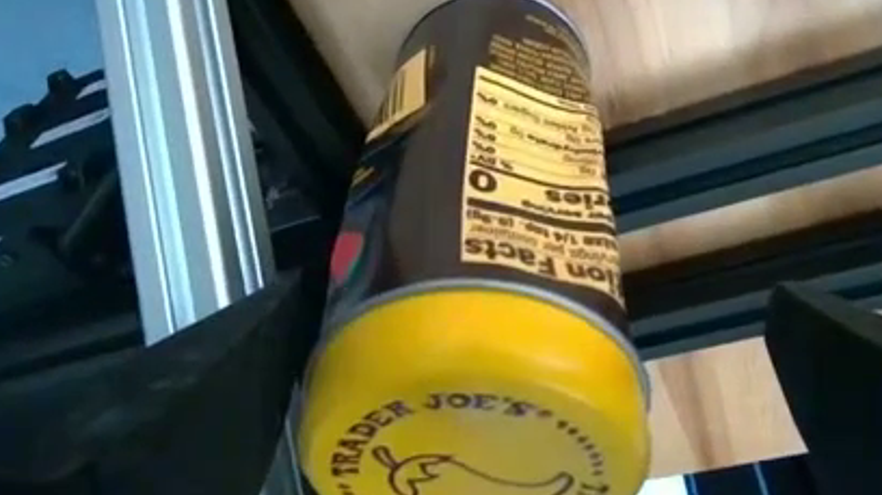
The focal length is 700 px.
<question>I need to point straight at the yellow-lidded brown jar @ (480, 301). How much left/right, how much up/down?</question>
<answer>Needs 10 millimetres to the left and 9 millimetres up to point at the yellow-lidded brown jar @ (480, 301).</answer>
